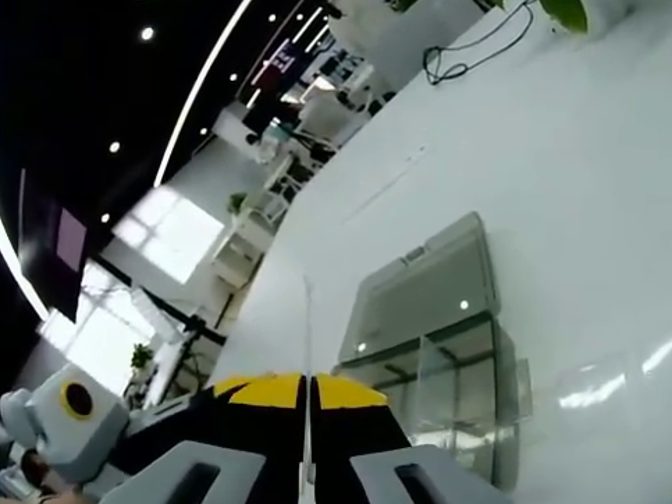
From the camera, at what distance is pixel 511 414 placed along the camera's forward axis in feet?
0.442

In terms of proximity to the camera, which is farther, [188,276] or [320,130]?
[188,276]

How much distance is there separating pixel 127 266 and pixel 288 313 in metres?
4.906

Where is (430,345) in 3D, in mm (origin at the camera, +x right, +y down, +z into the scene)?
(69, 68, 199)

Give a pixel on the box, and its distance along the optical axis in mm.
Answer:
[427, 300], 256 mm

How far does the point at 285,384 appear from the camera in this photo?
97mm

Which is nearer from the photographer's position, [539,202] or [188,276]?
[539,202]

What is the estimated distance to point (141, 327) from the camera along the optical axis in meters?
3.858

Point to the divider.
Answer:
(308, 319)

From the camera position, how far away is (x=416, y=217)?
0.404 m

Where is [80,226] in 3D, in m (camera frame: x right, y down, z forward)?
(-0.715, -0.069, 0.597)

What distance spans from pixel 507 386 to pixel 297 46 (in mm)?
2935

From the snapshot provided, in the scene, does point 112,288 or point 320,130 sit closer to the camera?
point 320,130

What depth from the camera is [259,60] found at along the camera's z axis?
4.679 m

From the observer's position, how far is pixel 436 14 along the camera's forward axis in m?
0.775

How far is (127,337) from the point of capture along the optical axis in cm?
364.7

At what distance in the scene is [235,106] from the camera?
517.6 cm

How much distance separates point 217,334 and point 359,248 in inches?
30.31

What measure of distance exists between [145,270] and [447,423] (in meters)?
5.237
